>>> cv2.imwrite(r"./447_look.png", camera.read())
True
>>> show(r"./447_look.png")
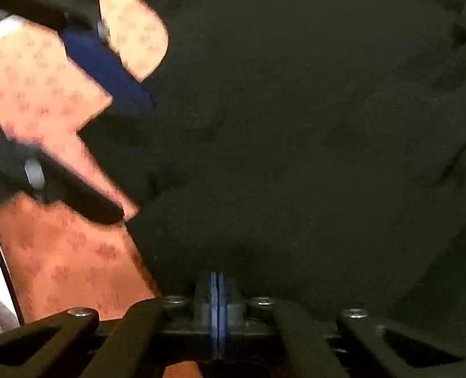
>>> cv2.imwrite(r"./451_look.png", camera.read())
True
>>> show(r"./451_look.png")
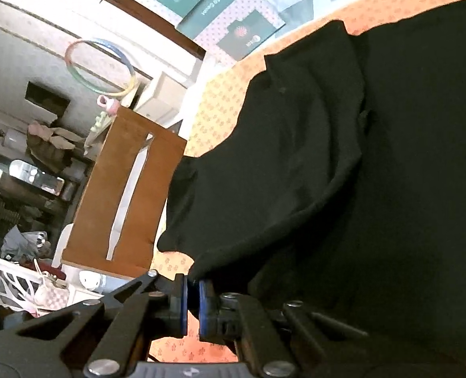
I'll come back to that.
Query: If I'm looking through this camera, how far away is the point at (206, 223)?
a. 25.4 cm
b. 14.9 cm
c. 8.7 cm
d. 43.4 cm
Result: d. 43.4 cm
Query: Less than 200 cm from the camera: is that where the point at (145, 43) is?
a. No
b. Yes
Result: a. No
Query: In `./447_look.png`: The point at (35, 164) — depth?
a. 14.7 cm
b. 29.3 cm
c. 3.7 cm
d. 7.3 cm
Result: a. 14.7 cm
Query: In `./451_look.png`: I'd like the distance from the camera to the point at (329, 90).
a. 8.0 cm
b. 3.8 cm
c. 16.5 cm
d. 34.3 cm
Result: d. 34.3 cm
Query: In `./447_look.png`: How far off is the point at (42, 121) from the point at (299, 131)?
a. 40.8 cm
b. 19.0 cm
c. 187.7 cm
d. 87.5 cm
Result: b. 19.0 cm
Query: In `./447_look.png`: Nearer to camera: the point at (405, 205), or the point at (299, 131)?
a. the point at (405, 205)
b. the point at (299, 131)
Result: a. the point at (405, 205)
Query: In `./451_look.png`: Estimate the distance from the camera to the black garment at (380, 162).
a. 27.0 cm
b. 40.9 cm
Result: a. 27.0 cm
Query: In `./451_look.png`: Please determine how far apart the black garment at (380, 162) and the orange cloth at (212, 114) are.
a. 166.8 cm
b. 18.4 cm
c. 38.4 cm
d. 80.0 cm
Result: c. 38.4 cm
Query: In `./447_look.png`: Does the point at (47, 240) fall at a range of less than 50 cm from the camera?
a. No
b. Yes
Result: b. Yes
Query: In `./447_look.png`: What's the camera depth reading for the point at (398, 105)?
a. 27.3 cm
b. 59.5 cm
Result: a. 27.3 cm
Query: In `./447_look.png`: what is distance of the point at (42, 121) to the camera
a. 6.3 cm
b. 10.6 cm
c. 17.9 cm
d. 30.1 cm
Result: d. 30.1 cm
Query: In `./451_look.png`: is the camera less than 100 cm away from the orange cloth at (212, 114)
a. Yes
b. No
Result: a. Yes
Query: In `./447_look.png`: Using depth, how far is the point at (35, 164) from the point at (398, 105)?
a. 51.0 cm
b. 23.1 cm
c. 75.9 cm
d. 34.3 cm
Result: b. 23.1 cm
